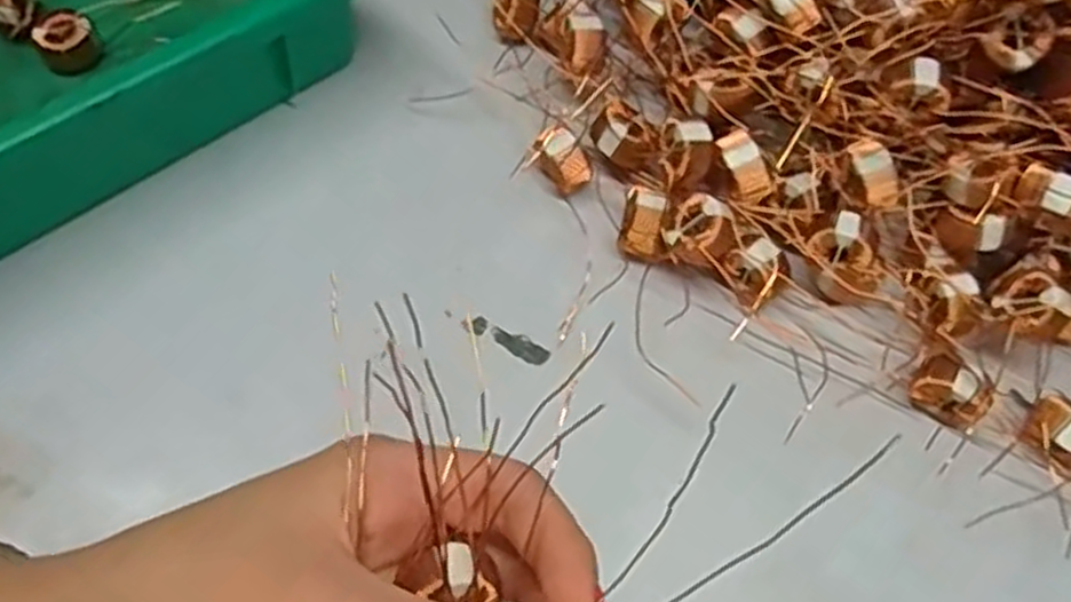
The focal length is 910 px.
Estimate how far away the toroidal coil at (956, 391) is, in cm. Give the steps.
Opposite edges: (915, 370), (986, 413)
Physical size ≈ 2.9 cm
Size in the image = sqrt((986 - 915)^2 + (413 - 370)^2) = 83 px
Depth = focal length * physical size / size in the image = 910 * 2.9 / 83 = 31.8 cm
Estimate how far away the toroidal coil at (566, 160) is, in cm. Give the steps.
Opposite edges: (541, 132), (581, 188)
Physical size ≈ 2.7 cm
Size in the image = sqrt((581 - 541)^2 + (188 - 132)^2) = 69 px
Depth = focal length * physical size / size in the image = 910 * 2.7 / 69 = 35.6 cm
